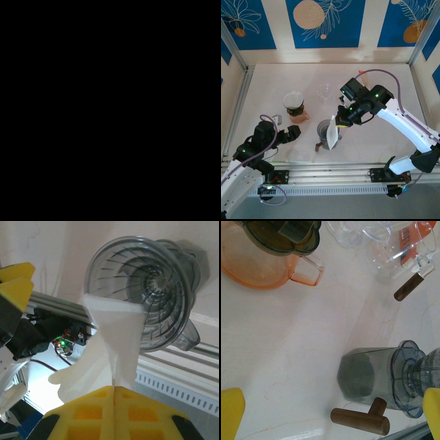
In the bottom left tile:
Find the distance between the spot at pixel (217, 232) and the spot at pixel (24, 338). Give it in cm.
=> They're about 39.8 centimetres apart.
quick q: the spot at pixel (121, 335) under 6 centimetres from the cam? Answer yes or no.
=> No
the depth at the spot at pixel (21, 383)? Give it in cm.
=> Somewhere near 86.3 centimetres.
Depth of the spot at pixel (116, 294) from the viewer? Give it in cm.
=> It's 20.3 centimetres away.
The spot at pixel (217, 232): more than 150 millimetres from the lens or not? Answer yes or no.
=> Yes
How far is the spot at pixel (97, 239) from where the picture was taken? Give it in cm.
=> 34.4 centimetres from the camera.
